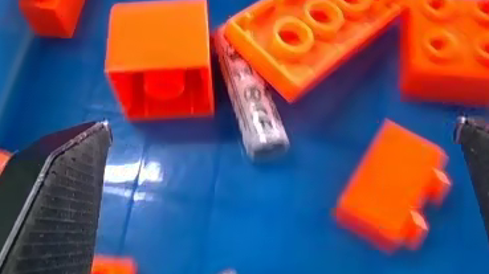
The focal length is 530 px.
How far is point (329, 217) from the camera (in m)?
0.164
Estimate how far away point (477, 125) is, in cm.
9.5
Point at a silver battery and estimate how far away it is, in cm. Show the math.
Position in the image: (260, 125)
Endpoints: (235, 50), (271, 158)
Apparent span = sqrt((271 - 235)^2 + (158 - 50)^2) = 114 px
Physical span: about 4.0 cm
Depth = focal length * physical span / apparent span = 530 * 4.0 / 114 = 18.6 cm
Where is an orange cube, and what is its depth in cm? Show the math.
Position in the image: (158, 43)
Endpoints: (153, 2), (161, 118)
Apparent span = sqrt((161 - 153)^2 + (118 - 2)^2) = 116 px
Physical span: about 4.0 cm
Depth = focal length * physical span / apparent span = 530 * 4.0 / 116 = 18.3 cm
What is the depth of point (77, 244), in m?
0.082
